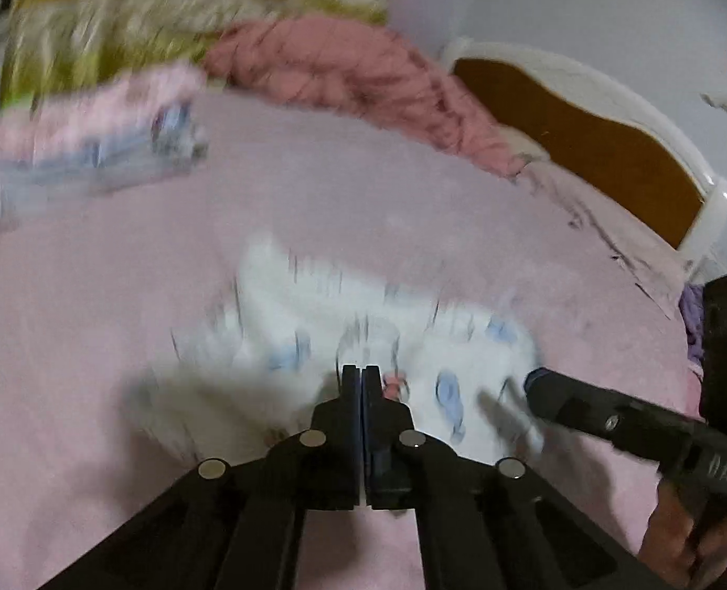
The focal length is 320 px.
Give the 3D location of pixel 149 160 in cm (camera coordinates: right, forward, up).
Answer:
(-24.6, 28.9, 15.5)

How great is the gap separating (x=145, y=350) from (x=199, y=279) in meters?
0.08

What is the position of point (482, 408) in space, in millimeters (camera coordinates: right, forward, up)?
(73, 178, -69)

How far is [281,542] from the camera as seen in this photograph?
45 millimetres

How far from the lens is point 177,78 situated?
276 millimetres

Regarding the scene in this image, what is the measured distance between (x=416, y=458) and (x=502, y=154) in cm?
90.6

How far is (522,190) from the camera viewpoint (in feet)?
2.45

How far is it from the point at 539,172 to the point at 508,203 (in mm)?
314

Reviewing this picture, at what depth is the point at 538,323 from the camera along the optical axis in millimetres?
312

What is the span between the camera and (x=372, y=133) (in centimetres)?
71.4

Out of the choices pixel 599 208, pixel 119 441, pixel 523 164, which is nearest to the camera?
pixel 119 441

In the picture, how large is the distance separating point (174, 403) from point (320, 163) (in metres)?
0.42

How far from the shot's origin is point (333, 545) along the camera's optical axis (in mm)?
120

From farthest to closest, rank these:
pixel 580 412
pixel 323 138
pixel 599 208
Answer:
pixel 599 208 → pixel 323 138 → pixel 580 412

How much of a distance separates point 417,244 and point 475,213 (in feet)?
0.65

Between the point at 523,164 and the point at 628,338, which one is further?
the point at 523,164

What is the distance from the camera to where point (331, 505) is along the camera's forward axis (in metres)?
0.07

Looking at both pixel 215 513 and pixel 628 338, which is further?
pixel 628 338

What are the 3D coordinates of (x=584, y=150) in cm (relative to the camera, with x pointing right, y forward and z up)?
(82.3, 90.1, 53.1)

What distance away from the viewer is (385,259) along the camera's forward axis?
1.046ft

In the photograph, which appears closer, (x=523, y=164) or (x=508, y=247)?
(x=508, y=247)

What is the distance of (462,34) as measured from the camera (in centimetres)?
117.8

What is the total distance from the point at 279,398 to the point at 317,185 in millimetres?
314
